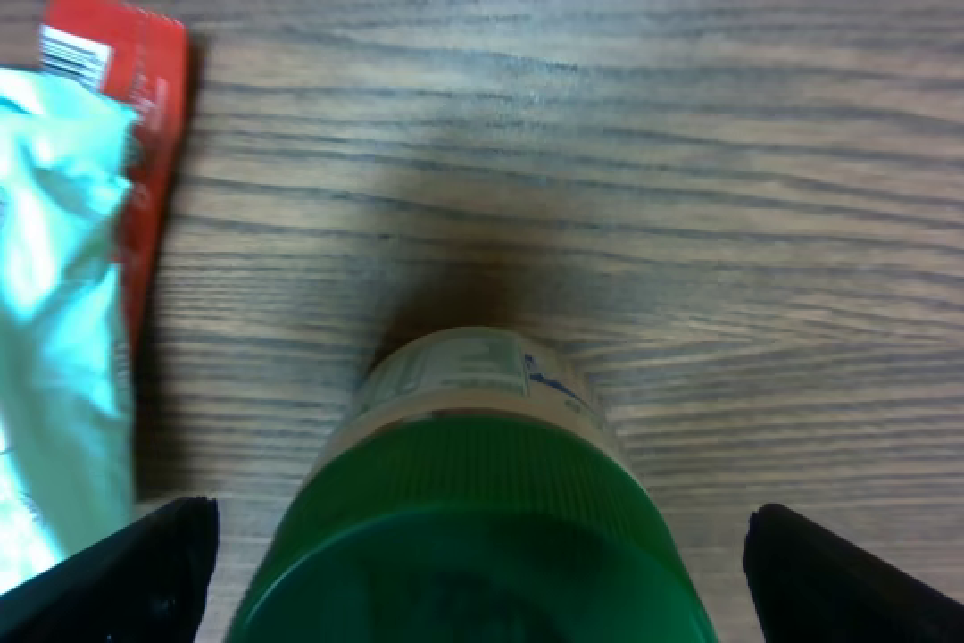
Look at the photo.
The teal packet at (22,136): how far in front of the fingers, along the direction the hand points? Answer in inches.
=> 1.2 in
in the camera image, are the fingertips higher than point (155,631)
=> Yes
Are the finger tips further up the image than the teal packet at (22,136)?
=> No
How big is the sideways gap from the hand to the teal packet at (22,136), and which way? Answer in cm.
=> Left: 8.0 cm
